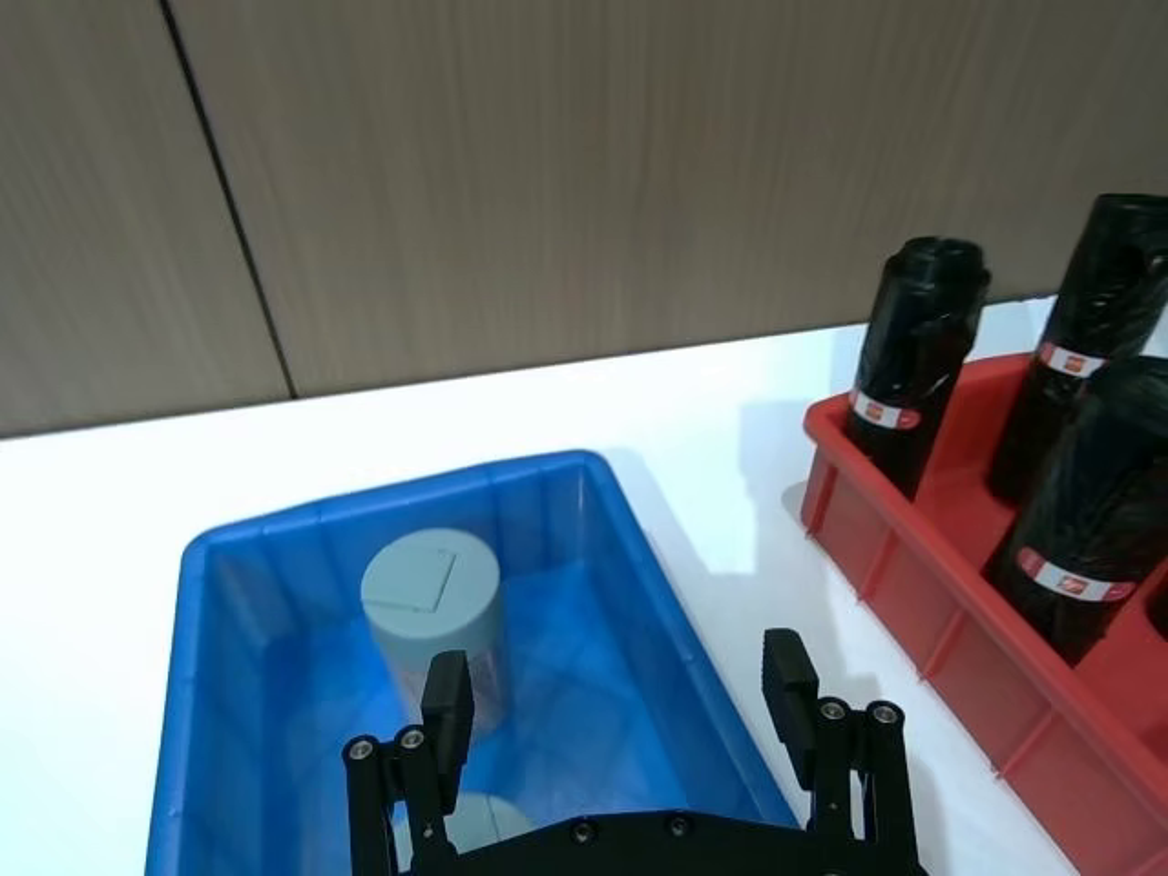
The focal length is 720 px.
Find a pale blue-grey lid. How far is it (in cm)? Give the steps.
Position in the image: (431, 583)
Edges: (365, 614), (499, 579)
Span in the image = √((499 - 365)² + (614 - 579)²) = 138 px
True span ≈ 4.7 cm
Depth = focal length · true span / span in the image = 720 · 4.7 / 138 = 24.5 cm
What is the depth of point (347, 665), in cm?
31.6
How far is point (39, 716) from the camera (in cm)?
30.1
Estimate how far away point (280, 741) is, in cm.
29.1
